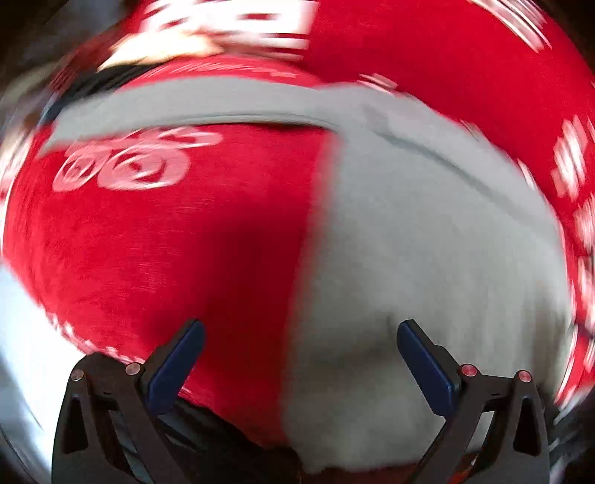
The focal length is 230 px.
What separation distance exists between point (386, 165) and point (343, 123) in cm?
6.5

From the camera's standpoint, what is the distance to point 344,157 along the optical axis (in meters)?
0.166

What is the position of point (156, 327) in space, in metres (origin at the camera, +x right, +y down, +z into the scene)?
(-0.078, 0.040, 0.105)

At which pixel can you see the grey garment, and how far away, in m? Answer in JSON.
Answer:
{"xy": [428, 268], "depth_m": 0.128}

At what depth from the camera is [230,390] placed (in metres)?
0.096

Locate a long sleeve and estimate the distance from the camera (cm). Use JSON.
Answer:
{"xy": [179, 106], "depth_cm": 17.5}

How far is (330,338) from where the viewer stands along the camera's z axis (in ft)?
0.363

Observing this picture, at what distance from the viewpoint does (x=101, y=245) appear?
0.115m

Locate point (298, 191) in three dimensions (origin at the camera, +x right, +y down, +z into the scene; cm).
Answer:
(0.0, -4.2, 15.1)

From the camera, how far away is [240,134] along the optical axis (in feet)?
0.568

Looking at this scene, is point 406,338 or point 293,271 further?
point 293,271

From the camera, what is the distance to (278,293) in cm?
12.2

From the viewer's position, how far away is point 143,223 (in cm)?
12.6

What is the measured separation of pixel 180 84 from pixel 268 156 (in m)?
0.185

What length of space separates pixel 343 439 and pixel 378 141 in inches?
8.71

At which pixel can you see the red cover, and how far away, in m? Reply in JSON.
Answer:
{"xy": [156, 242], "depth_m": 0.123}

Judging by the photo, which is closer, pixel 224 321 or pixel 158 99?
pixel 224 321

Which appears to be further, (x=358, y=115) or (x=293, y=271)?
(x=358, y=115)

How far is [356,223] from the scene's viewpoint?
0.453ft

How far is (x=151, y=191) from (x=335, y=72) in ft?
1.345
